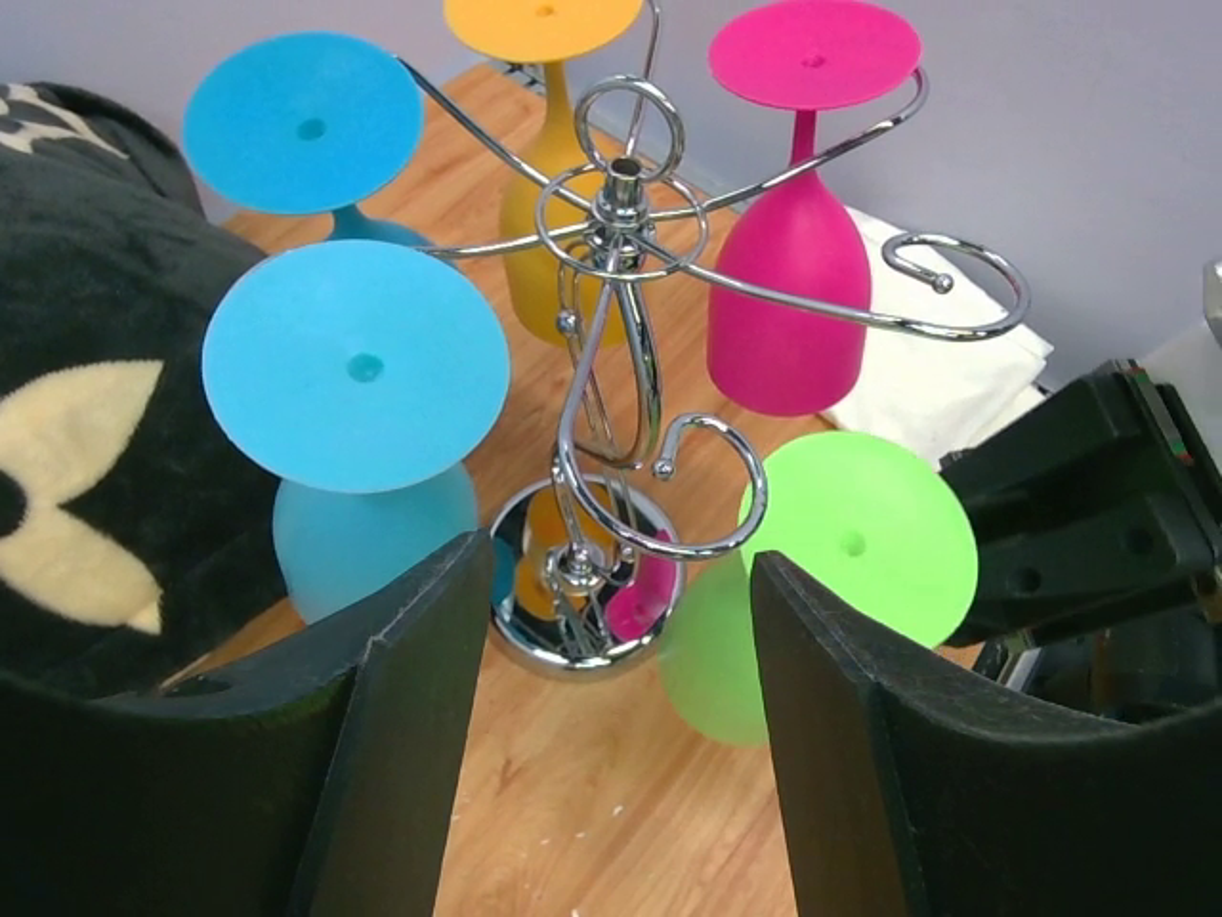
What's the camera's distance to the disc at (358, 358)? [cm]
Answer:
19.5cm.
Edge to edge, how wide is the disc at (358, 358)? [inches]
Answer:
2.9in.
